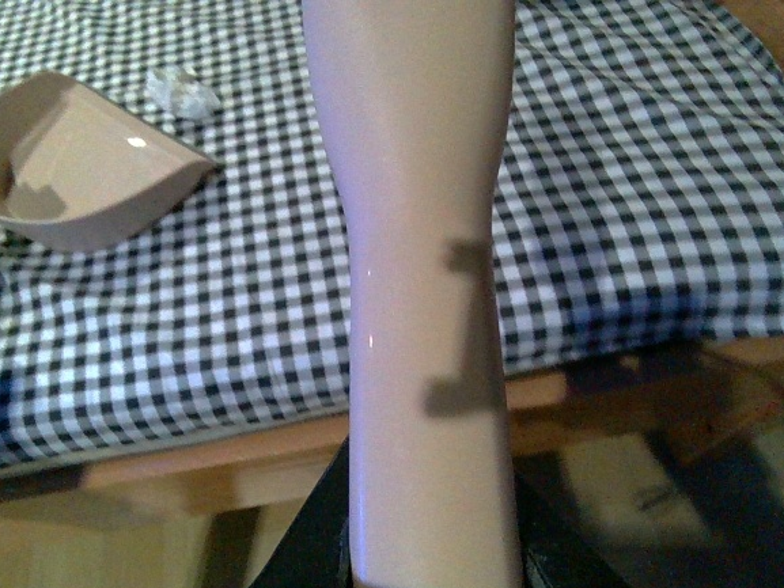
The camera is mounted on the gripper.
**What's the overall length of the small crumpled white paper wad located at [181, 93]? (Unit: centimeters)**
6.8 cm.

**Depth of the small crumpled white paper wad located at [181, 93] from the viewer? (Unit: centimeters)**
52.4 cm.

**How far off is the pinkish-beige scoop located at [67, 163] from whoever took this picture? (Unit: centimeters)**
52.9 cm.

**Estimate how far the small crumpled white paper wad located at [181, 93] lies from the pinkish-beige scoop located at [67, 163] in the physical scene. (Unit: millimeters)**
133 mm.

